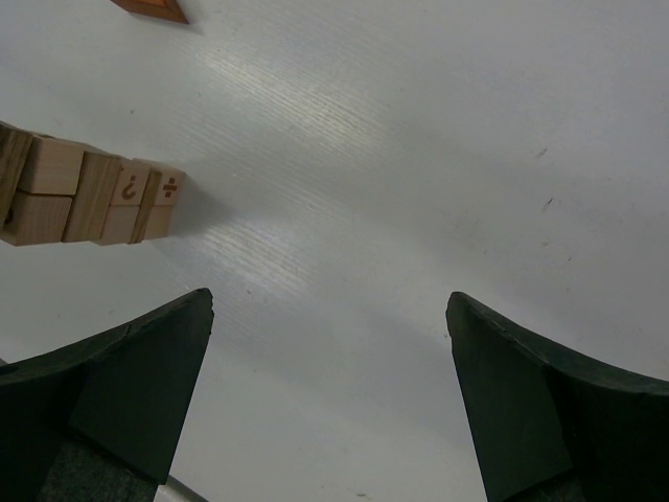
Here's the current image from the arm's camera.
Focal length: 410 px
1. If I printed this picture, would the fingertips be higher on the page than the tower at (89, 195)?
No.
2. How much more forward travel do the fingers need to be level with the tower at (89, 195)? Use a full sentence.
The approach depth from the fingertips to the tower at (89, 195) is about 10.7 cm.
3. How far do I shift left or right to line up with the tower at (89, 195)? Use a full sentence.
Seen from the wrist camera, the tower at (89, 195) is offset from the fingertips by 15.5 cm left.
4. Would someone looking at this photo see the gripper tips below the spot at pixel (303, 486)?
No.
